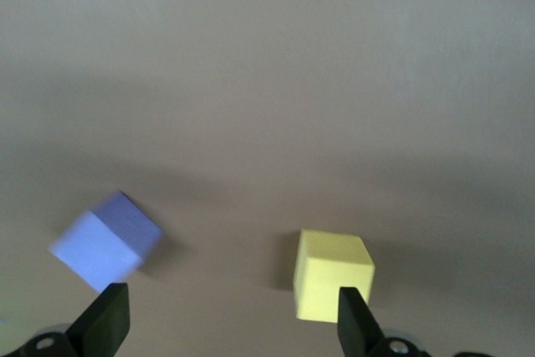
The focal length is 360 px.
After a horizontal flip (left swapped with right), which half of the image would the soft-edged purple foam cube located at [109, 241] be in, left or right?
Answer:
right
If a sideways scanning beam hits the yellow-green block located at [334, 261] after the soft-edged purple foam cube located at [109, 241], is it travelling toward the left or right?
Answer:
right
If this image were rotated 180 degrees, which side of the gripper would the yellow-green block located at [334, 261] be on, left or right?
Answer:
left
